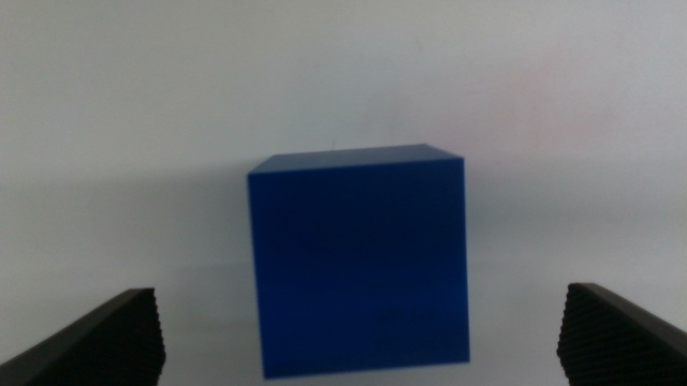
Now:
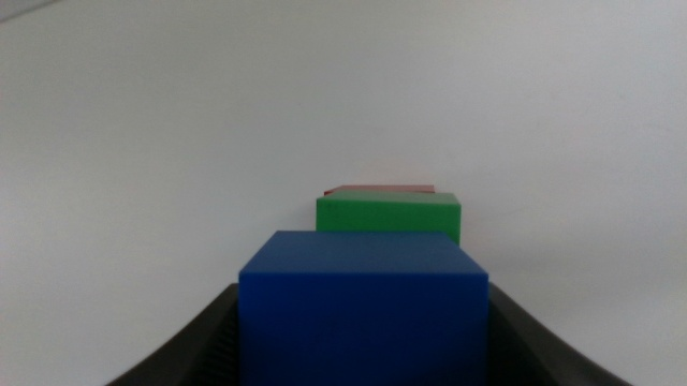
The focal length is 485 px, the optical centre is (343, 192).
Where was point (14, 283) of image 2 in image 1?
out of view
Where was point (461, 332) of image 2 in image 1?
moved
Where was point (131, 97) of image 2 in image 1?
out of view
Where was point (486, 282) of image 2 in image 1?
on the gripper
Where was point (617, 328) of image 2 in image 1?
out of view
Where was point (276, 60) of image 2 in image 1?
out of view
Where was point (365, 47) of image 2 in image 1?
out of view
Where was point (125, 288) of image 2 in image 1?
out of view
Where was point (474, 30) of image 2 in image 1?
out of view
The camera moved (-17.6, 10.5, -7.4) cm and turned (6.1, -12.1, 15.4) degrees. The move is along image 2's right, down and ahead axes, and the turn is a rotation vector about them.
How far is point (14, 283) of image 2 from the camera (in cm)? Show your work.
Same point in image 1: out of view, so can't triangulate
Depth ≈ 28.2 cm
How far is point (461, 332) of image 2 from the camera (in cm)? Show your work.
Same point in image 1: it moved, so can't triangulate
Depth ≈ 10.8 cm
